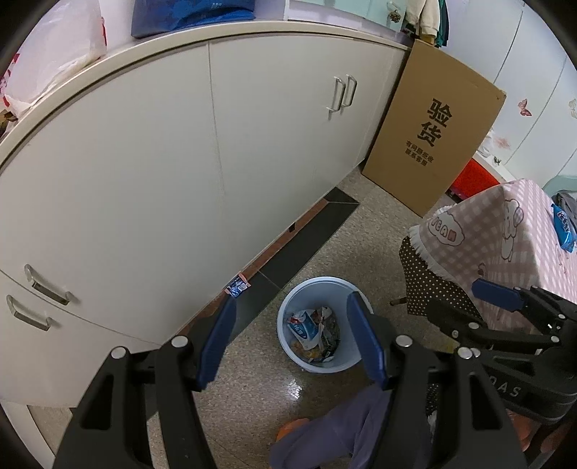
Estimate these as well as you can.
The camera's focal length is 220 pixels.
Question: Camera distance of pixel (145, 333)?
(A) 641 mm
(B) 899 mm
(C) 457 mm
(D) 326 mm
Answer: C

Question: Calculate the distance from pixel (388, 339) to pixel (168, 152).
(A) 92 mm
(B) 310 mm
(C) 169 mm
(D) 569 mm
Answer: B

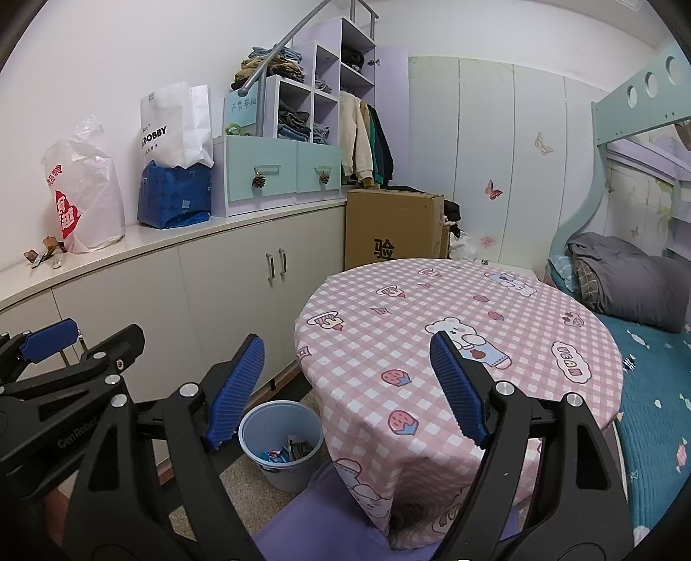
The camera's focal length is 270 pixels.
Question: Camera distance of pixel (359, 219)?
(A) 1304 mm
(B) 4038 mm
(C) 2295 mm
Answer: A

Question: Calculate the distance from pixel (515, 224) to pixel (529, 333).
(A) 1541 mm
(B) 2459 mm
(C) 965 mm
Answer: A

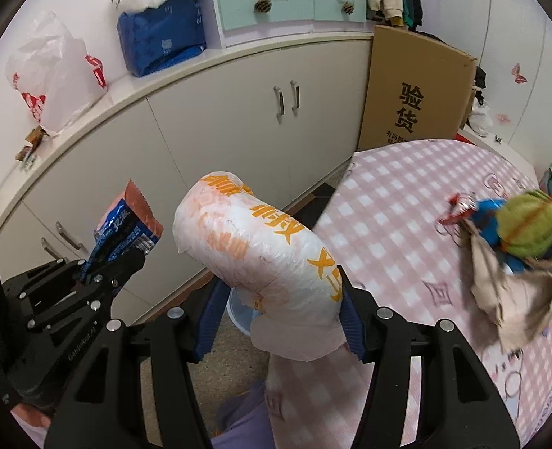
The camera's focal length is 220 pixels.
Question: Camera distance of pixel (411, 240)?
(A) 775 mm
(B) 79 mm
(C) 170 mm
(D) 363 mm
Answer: C

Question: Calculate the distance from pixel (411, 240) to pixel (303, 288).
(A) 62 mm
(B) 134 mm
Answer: B

